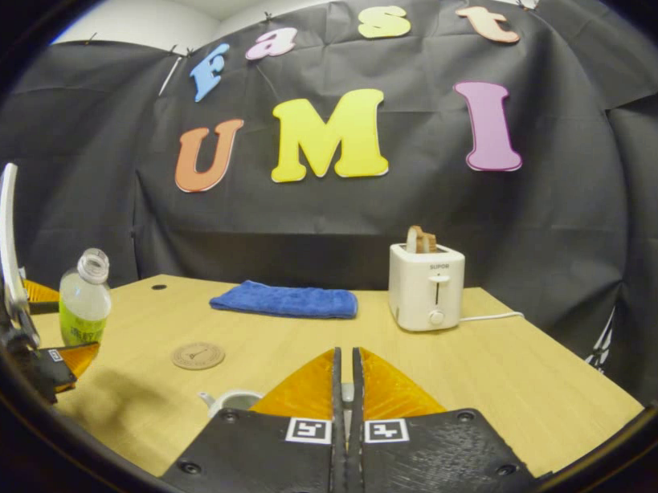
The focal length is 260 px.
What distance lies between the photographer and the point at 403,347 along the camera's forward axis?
389 millimetres

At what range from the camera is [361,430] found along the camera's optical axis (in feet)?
0.22

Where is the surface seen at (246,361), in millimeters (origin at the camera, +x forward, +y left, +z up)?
(349, 133, -204)

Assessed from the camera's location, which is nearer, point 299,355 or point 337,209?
point 299,355

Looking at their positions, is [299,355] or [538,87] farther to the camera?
[538,87]

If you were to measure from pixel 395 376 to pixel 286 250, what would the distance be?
0.66m

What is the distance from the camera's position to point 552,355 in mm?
251

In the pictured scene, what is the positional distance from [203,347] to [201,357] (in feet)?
0.13

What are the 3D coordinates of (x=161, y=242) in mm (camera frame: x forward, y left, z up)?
(912, 711, 14)

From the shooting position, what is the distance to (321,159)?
0.70m

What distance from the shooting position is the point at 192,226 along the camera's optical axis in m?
0.84

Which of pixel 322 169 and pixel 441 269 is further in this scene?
pixel 322 169

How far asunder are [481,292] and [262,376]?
589mm

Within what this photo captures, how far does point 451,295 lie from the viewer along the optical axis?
0.41 metres

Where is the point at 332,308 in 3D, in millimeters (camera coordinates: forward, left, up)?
(543, -5, -154)

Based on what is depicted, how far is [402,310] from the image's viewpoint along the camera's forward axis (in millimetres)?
452

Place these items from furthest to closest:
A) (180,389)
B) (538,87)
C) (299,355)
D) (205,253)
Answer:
(205,253) > (538,87) > (299,355) > (180,389)

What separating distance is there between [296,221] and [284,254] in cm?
11.8

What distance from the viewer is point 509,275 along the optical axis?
1.877 feet

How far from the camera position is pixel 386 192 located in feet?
2.12

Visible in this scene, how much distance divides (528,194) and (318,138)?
624 millimetres

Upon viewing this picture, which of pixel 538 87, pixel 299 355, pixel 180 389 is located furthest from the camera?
pixel 538 87

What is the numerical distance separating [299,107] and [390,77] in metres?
0.31
